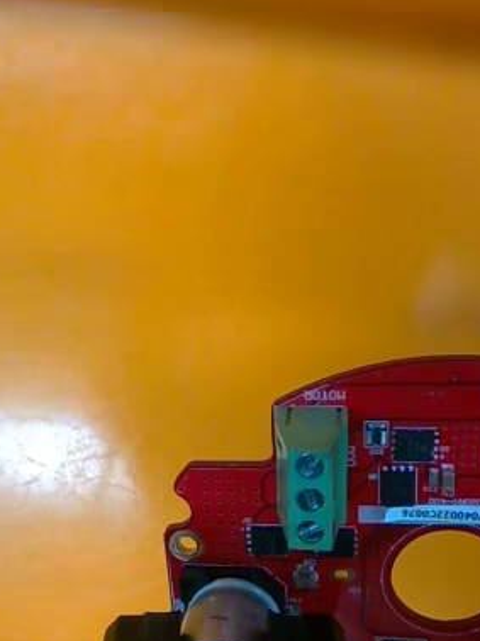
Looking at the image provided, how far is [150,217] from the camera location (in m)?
0.173

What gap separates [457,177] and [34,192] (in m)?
0.108

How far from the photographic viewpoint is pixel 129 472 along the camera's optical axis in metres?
0.209

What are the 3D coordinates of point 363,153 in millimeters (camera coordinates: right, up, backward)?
(31, 42, -167)

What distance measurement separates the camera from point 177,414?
0.200 metres

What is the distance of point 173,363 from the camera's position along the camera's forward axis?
7.57 inches

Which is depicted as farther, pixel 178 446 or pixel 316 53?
pixel 178 446

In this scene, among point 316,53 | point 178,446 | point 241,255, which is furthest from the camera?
point 178,446

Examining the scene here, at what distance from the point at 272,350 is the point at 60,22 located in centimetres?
10.0

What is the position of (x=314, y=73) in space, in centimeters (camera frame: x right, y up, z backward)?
(1.8, 5.9, -15.9)

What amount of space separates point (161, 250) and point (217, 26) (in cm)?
5.7

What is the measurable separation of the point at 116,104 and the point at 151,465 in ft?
0.357

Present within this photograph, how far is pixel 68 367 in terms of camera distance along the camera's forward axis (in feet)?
0.632

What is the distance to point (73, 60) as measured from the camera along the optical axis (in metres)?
0.156

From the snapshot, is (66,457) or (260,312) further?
(66,457)

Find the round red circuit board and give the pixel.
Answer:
(465, 584)

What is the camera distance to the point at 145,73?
6.22 inches

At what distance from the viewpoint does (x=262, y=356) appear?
192 mm
